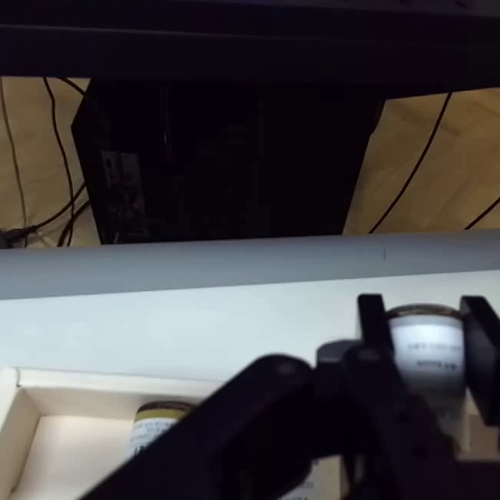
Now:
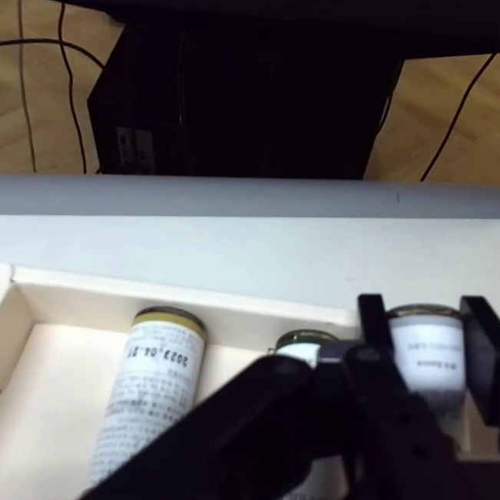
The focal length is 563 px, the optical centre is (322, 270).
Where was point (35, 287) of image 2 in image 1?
[40, 389]
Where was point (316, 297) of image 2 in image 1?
hidden
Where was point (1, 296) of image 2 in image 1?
[9, 402]
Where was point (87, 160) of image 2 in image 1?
[72, 172]
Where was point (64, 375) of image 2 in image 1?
[72, 467]
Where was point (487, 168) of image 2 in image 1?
[472, 163]
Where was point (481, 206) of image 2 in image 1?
[465, 257]
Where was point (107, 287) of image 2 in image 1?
[110, 385]
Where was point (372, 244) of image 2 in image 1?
hidden
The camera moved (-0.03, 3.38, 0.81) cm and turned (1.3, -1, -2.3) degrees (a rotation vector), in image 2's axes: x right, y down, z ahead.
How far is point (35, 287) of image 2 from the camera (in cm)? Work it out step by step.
Match in image 1: (40, 389)
Lens distortion: small
Corrected for the turn = (40, 389) rotated by (-1.3, 1, 2.3) degrees = (46, 390)
Disparity in y = 390 - 287 = 103 px
Pixels from centre = 390 - 270 = 120 px
Depth = (focal length · move down - pixels from centre · move ahead) / disparity = (563 · 3.38 - 120 · 0.81) / 103 = (1902.94 - 97.2) / 103 = 1805.74 / 103 = 17.5 cm
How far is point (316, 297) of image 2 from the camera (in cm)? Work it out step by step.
Match in image 1: hidden, so can't triangulate
Estimated depth ≈ 22.4 cm
